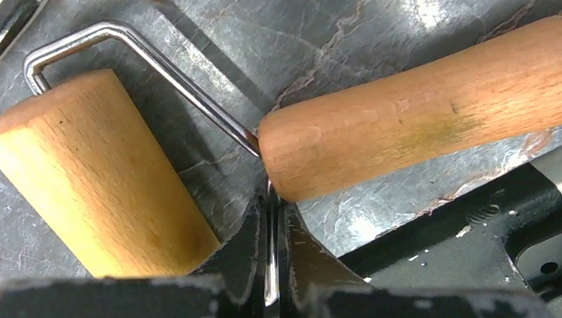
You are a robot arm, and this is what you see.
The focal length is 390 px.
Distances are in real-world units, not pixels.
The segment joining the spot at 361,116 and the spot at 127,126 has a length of seven centimetres.
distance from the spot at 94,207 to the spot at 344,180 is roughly seven centimetres
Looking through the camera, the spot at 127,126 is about twelve centimetres away.
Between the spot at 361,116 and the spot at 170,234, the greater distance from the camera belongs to the spot at 170,234.
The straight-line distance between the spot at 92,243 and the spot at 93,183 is two centimetres.
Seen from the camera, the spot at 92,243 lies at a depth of twelve centimetres.
